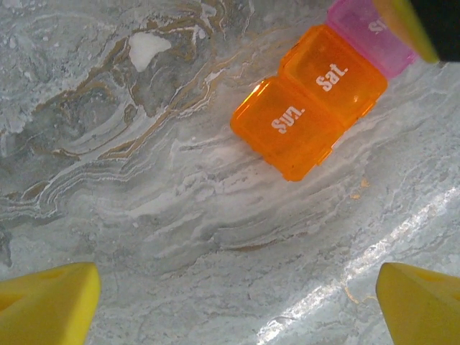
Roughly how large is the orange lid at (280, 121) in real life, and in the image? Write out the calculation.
Physical span ~ 4.0 cm
Edge pixels: (251, 94), (322, 159)
Span in the image = sqrt((322 - 251)**2 + (159 - 94)**2) = 96 px
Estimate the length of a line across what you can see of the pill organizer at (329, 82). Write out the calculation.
Physical span ~ 4.0 cm
Edge pixels: (287, 52), (358, 117)
Span in the image = sqrt((358 - 287)**2 + (117 - 52)**2) = 96 px
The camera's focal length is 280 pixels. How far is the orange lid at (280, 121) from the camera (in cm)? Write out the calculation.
Distance from the camera = focal length * physical span / span in the image = 280 * 4.0 / 96 = 11.7 cm
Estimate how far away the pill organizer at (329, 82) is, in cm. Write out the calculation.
Distance from the camera = focal length * physical span / span in the image = 280 * 4.0 / 96 = 11.7 cm
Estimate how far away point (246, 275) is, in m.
0.141
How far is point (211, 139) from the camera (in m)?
0.141
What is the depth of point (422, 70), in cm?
13.4
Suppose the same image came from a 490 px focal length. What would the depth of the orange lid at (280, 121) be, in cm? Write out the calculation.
Distance from the camera = focal length * physical span / span in the image = 490 * 4.0 / 96 = 20.4 cm
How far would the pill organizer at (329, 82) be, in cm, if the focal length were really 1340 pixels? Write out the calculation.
Distance from the camera = focal length * physical span / span in the image = 1340 * 4.0 / 96 = 55.8 cm
